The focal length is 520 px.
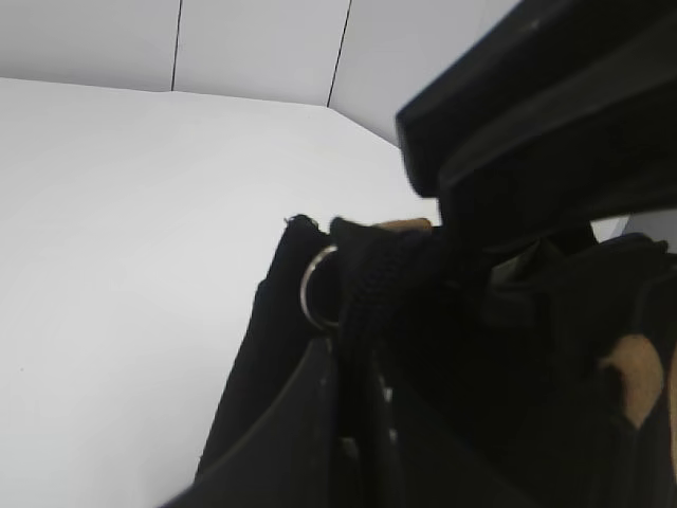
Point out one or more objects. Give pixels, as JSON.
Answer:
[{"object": "wall", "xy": [254, 42]}, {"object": "silver ring", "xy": [317, 287]}]

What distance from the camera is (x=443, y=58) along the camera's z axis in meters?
0.881
